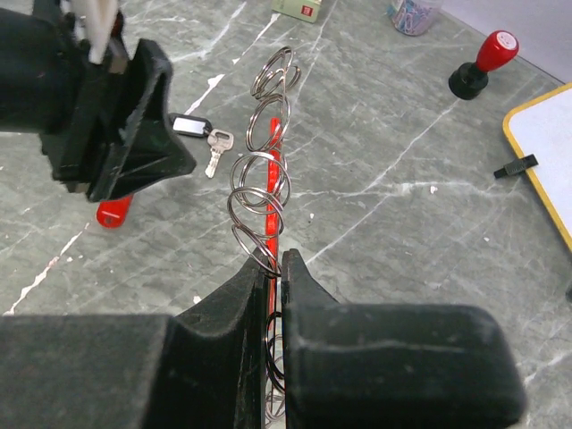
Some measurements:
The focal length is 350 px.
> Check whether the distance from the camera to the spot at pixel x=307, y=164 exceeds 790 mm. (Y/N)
N
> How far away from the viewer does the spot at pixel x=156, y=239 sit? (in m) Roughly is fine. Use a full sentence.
Along the camera's viewing axis, the spot at pixel x=156, y=239 is 0.31 m out.
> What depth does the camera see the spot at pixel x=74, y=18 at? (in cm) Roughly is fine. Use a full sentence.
Relative to the camera, the spot at pixel x=74, y=18 sits at a depth of 16 cm.
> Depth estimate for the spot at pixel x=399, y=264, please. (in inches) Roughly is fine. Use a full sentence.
Seen from the camera, the spot at pixel x=399, y=264 lies at a depth of 14 in.
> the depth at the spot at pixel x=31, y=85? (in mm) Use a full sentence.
The spot at pixel x=31, y=85 appears at a camera distance of 158 mm.
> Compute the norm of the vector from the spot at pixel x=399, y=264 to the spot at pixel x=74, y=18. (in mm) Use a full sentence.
As the crow flies, the spot at pixel x=399, y=264 to the spot at pixel x=74, y=18 is 309 mm.
